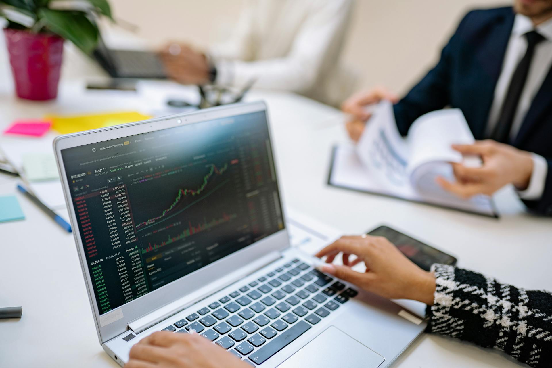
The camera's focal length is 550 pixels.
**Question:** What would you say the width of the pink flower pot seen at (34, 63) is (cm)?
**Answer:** 10.1

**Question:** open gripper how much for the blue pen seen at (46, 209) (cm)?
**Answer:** 0.8

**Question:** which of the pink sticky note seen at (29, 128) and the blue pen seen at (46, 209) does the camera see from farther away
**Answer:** pink sticky note

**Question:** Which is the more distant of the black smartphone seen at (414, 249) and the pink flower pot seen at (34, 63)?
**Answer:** pink flower pot

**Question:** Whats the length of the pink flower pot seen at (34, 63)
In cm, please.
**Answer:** 14.2

